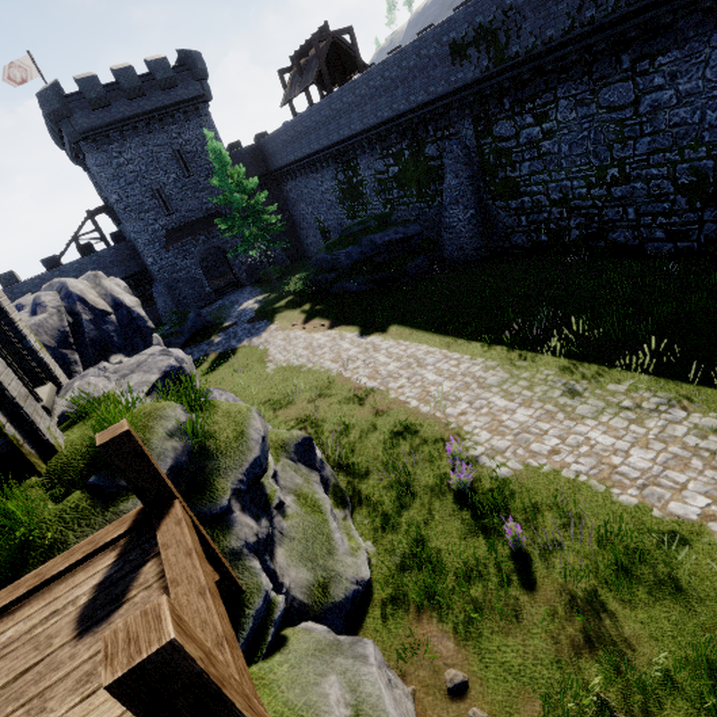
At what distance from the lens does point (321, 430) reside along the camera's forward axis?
488 inches

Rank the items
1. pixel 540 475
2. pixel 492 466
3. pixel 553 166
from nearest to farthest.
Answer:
pixel 540 475
pixel 492 466
pixel 553 166

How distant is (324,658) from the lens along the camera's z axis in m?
5.43

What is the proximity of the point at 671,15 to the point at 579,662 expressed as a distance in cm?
1731

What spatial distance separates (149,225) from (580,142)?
30.7 meters

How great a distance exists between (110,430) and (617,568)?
7.37 meters

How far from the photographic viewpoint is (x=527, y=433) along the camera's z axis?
9.96m

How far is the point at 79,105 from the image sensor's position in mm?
31090

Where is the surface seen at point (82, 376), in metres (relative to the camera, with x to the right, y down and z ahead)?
(-6.49, 0.45, 10.08)

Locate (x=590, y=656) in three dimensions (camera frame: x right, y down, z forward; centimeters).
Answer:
(311, 402, 560)

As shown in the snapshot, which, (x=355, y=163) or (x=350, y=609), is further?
(x=355, y=163)

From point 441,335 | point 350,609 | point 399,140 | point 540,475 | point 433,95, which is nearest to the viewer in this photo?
point 350,609

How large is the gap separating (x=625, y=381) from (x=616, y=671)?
698cm

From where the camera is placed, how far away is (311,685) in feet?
16.3

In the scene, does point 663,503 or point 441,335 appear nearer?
point 663,503

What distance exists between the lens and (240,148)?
130ft

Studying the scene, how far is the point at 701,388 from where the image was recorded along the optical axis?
948 centimetres

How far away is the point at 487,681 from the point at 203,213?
38.2m

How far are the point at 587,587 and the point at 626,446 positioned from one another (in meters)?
3.44

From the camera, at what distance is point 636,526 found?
706 centimetres

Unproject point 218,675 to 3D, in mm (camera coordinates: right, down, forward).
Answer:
(-779, 1769, 2286)

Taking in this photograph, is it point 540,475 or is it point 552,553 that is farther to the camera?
point 540,475

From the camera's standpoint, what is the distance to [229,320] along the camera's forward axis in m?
28.8
